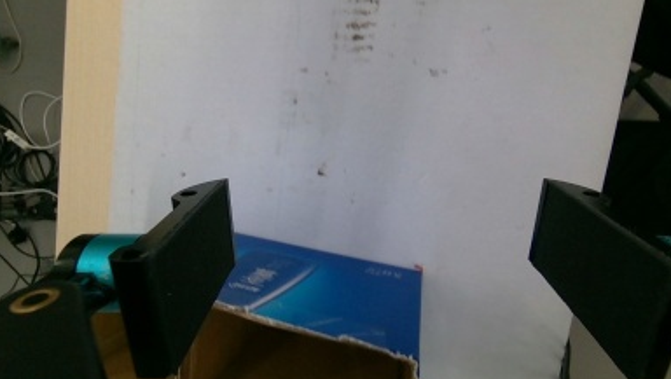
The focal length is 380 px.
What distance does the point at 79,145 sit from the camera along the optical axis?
1.512 feet

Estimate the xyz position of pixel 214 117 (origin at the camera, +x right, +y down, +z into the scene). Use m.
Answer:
(-0.128, -0.076, 0.407)

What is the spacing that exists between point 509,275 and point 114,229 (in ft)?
1.428

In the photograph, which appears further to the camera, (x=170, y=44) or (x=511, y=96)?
(x=170, y=44)

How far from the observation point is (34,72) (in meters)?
1.271

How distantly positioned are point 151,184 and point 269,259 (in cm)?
18.7

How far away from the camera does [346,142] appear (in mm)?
377

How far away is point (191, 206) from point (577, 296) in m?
0.092

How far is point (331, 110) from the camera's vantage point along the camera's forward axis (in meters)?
0.378

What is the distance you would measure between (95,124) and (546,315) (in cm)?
52.8

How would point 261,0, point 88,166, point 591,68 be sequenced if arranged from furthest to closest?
point 88,166
point 261,0
point 591,68

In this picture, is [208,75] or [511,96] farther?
[208,75]

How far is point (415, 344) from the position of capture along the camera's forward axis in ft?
0.747

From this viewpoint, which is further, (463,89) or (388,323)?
(463,89)

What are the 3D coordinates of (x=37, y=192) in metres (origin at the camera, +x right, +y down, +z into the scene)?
(-0.962, 0.012, 1.254)

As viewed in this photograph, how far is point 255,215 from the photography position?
0.406m

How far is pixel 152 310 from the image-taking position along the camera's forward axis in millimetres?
70

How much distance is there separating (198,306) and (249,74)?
0.346m

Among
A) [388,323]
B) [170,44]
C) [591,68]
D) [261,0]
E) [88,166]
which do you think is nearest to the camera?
[388,323]

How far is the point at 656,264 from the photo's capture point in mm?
64

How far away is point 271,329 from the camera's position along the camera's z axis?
1.334 feet

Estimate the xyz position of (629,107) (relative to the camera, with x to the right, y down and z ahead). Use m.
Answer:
(0.671, -0.187, 0.834)

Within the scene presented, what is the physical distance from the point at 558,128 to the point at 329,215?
0.750 ft
